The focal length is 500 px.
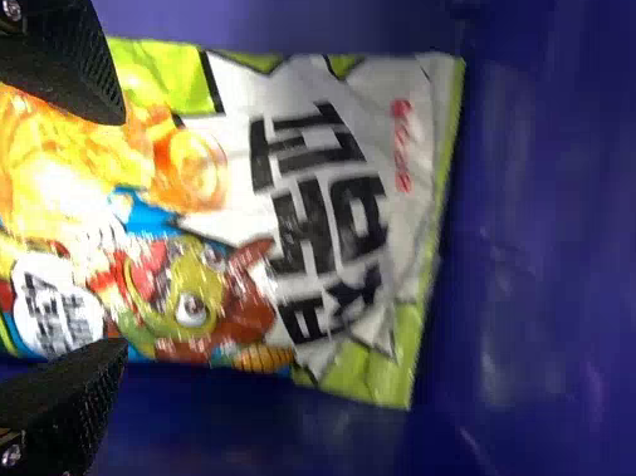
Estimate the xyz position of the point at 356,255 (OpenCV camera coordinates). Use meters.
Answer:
(0.017, 0.008, 0.218)

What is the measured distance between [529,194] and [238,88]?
5.14 inches

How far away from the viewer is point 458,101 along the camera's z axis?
9.23 inches

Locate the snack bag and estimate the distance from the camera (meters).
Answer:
[323, 219], 0.213 meters

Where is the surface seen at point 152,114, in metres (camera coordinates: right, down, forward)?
(-0.071, -0.053, 0.211)

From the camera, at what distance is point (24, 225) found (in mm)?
195

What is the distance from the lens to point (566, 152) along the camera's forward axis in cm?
17.0

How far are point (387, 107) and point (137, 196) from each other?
116 mm

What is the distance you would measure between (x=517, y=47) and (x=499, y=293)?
10.2cm

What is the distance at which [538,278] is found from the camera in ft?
0.591

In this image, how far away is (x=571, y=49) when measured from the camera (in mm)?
171

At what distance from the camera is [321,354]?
231 mm

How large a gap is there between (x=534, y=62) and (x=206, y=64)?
139mm

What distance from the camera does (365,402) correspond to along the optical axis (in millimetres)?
243

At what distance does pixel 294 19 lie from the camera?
23.8 cm
